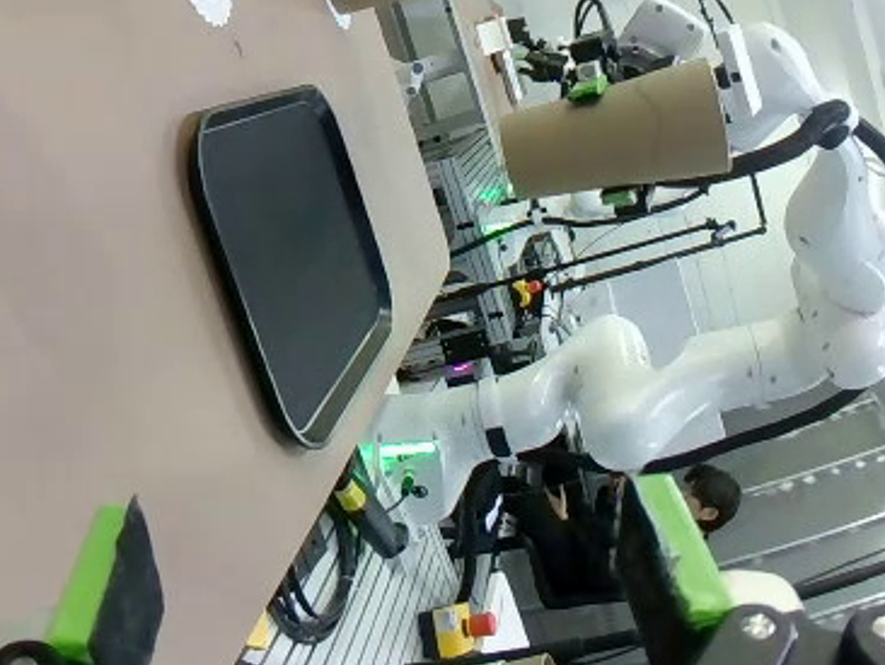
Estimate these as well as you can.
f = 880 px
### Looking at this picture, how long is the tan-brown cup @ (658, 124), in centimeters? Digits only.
16.2

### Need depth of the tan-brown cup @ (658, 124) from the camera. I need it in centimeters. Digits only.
59.7

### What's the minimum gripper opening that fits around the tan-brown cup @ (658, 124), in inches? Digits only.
2.7

